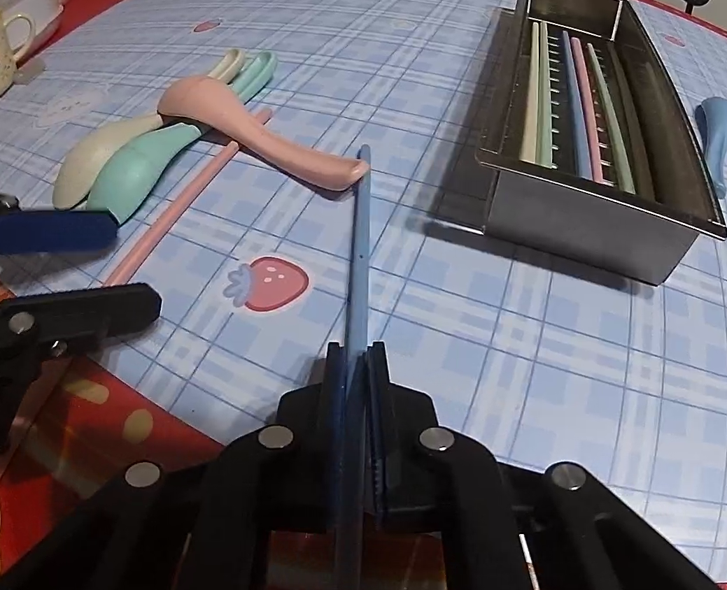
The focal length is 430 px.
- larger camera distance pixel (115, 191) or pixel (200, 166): Pixel (200, 166).
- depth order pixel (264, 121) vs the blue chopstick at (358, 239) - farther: Pixel (264, 121).
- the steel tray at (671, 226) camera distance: 12.0 cm.
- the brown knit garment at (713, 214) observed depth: Not in frame.
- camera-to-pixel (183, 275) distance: 15.8 cm.
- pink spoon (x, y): (243, 128)
